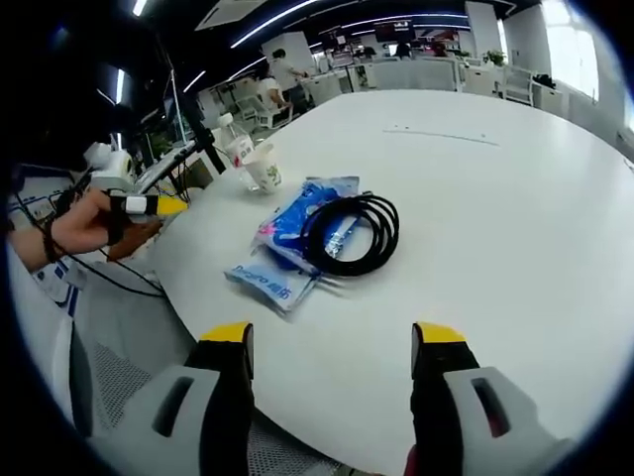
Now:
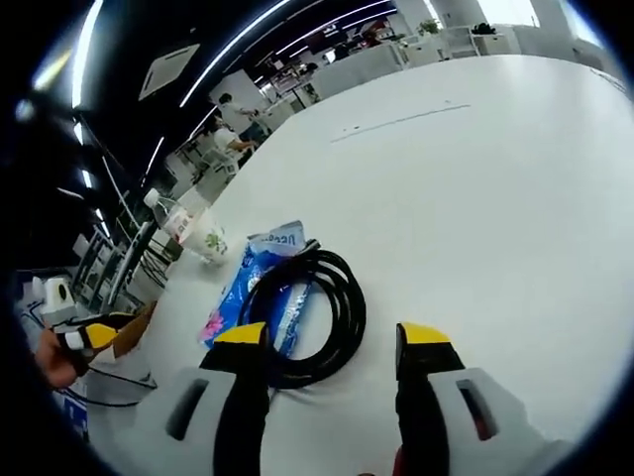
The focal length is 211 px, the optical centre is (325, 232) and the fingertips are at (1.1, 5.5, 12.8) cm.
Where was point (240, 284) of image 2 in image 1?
[298, 207]
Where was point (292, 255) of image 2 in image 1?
[351, 196]
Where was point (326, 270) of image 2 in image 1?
[375, 210]
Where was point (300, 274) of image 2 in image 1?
[352, 210]
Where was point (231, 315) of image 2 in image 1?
[288, 227]
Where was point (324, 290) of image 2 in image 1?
[370, 224]
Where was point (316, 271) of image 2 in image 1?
[367, 209]
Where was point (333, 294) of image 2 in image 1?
[376, 230]
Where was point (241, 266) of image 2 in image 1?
[300, 195]
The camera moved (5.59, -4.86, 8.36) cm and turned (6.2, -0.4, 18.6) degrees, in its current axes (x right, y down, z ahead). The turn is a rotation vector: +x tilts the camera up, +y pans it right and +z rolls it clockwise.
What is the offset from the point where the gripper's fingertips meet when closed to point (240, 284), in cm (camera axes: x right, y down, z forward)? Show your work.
In image 1: (298, 207)
Lens distortion: too large to triangulate
Depth: about 21.8 cm
Right of the camera: about -9.6 cm
Down from the camera: about 5.8 cm
From the fingertips = (right, down, depth) - fingertips = (-9.6, 5.8, 21.8) - (1.1, 5.5, 12.8) = (-10.7, 0.3, 9.0) cm
Between the fingers? no
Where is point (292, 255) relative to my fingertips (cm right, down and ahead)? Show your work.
In image 1: (351, 196)
Lens distortion: small
With the camera's turn undone = (351, 196) rotated by (-6.2, 0.4, -18.6) degrees = (343, 212)
Parallax in x = 343 - 292 = 51 px
Pixels from centre = 343 - 325 = 18 px
Depth = (focal length * move right - pixels from centre * move ahead) / parallax = (211 * 5.59 - 18 * 8.36) / 51 = (1179.49 - 150.48) / 51 = 1029.01 / 51 = 20.2 cm
Right of the camera = (x - centre x) * depth / focal length = (292 - 325) * 20.2 / 211 = -3.2 cm
Down from the camera = (y - centre y) * depth / focal length = (255 - 232) * 20.2 / 211 = 2.2 cm
From the fingertips = (right, down, depth) - fingertips = (-3.2, 2.2, 20.2) - (1.1, 5.5, 12.8) = (-4.3, -3.3, 7.4) cm
Between the fingers? no
